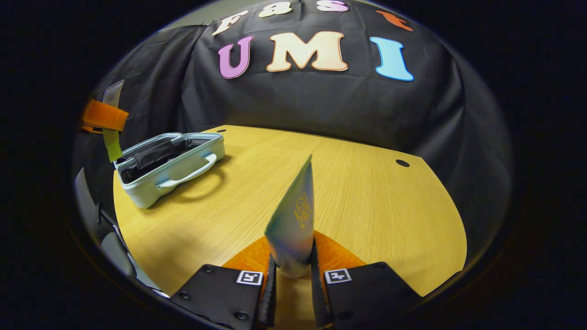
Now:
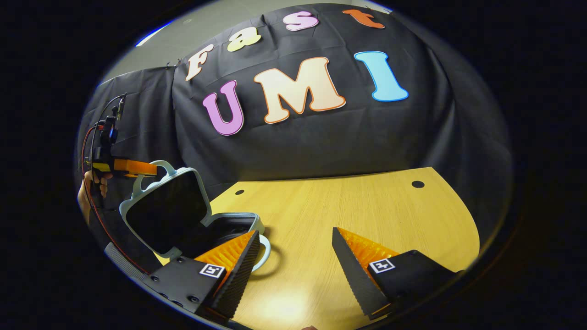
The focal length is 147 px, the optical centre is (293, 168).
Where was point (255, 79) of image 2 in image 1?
[271, 37]
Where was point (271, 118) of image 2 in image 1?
[273, 67]
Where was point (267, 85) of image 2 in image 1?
[279, 43]
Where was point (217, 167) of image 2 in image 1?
[209, 109]
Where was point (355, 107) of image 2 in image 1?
[356, 75]
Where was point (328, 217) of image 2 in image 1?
[293, 159]
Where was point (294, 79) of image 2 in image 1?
[306, 42]
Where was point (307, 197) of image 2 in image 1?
[280, 143]
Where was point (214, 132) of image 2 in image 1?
[218, 75]
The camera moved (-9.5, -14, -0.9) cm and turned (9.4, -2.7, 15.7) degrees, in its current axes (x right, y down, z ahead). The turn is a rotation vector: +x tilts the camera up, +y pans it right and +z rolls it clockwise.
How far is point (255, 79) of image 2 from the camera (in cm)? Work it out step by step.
In image 1: (271, 37)
Lens distortion: too large to triangulate
Estimated depth ≈ 57.1 cm
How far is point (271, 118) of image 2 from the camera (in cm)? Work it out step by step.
In image 1: (273, 67)
Lens distortion: too large to triangulate
Estimated depth ≈ 63.4 cm
